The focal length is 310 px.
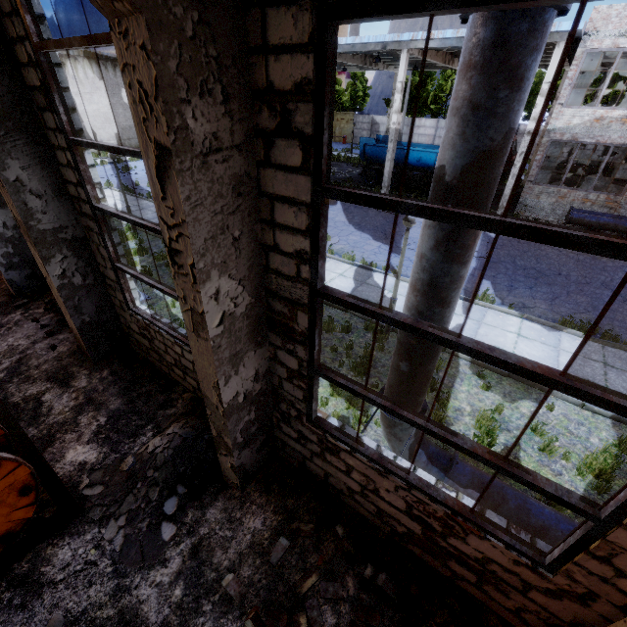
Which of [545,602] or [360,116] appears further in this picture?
[360,116]

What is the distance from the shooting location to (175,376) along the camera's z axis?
256 inches

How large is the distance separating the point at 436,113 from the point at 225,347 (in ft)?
168

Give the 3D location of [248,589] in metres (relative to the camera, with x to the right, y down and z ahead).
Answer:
(-0.81, 3.41, 3.88)

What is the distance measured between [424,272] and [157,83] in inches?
110

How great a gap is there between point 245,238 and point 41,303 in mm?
8979

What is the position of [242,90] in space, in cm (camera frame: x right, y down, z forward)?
(-55, -173, 243)

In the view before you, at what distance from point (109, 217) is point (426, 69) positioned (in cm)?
3179

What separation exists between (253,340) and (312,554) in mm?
3012

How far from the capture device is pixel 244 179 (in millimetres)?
2744

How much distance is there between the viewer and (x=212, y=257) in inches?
108

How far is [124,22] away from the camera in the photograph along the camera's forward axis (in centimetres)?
187

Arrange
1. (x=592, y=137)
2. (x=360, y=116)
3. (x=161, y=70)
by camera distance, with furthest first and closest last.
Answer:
(x=360, y=116) → (x=592, y=137) → (x=161, y=70)

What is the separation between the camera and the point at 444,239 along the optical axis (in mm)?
3104

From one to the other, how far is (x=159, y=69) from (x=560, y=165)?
101ft

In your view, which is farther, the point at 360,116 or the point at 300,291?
the point at 360,116

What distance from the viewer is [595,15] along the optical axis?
1334 cm

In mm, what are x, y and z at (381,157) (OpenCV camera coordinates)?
(4866, -11168, 22406)

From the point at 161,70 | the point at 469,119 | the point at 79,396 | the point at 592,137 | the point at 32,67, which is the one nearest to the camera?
the point at 161,70

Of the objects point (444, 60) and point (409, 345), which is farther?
point (444, 60)

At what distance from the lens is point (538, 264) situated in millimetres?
13133

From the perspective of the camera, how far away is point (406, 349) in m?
3.99

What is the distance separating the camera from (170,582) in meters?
3.93
